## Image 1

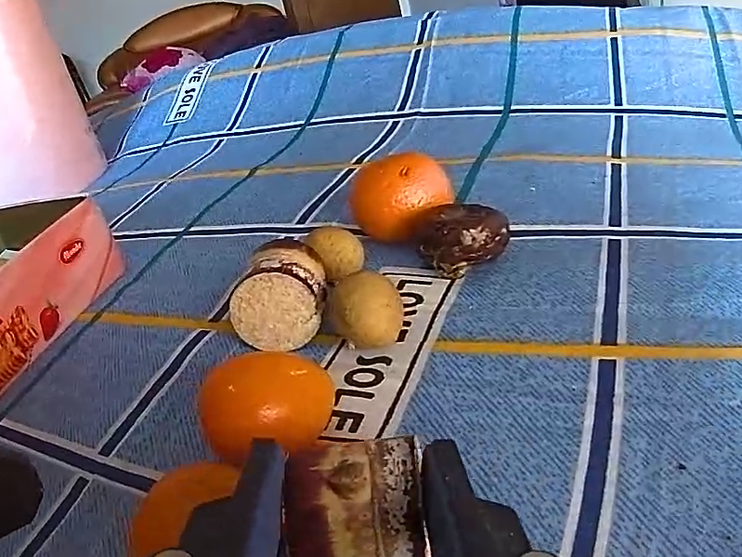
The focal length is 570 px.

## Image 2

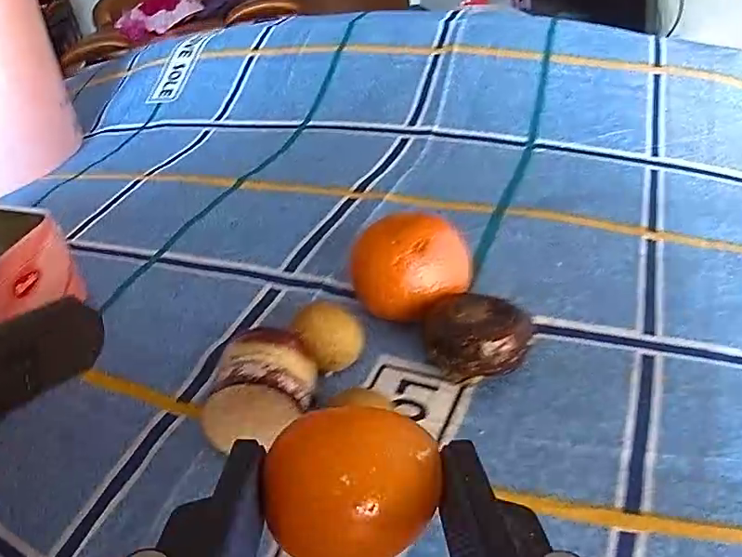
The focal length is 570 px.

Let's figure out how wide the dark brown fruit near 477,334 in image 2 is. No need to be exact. 37 mm
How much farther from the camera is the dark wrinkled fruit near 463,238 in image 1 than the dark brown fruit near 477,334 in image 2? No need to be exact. 30 mm
